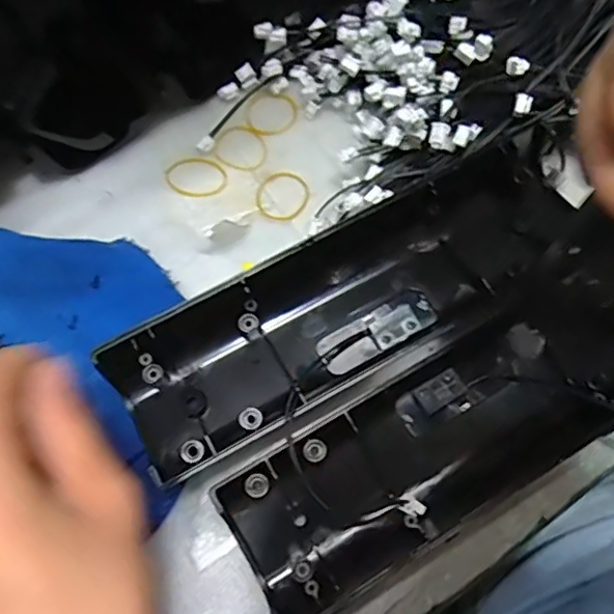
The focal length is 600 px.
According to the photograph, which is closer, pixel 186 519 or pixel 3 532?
pixel 3 532

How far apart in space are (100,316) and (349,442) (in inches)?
5.48

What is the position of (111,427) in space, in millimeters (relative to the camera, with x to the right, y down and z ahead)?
(-92, 57, 284)

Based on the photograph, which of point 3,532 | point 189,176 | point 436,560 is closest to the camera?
point 3,532

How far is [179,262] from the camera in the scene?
319 millimetres

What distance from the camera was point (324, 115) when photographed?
0.36 meters

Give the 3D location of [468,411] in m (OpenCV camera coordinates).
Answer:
(0.078, 0.050, 0.292)

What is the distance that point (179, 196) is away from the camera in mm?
336

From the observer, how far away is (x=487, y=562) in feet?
0.90

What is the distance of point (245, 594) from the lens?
0.27 meters

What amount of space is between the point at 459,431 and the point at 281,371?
0.294 feet

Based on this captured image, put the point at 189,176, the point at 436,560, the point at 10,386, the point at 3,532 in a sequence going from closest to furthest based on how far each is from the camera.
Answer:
the point at 3,532
the point at 10,386
the point at 436,560
the point at 189,176

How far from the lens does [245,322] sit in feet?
0.94

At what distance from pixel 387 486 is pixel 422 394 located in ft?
0.15

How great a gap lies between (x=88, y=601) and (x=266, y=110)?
0.893 ft

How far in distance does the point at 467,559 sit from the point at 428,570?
18 millimetres

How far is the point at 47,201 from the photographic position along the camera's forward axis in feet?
1.09

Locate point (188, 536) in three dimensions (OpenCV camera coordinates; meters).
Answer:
(-0.054, 0.104, 0.273)

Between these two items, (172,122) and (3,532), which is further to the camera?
(172,122)

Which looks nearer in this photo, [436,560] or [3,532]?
[3,532]

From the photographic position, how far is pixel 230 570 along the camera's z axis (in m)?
0.27

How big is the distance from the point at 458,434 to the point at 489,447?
15mm

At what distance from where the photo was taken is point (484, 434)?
0.29 m
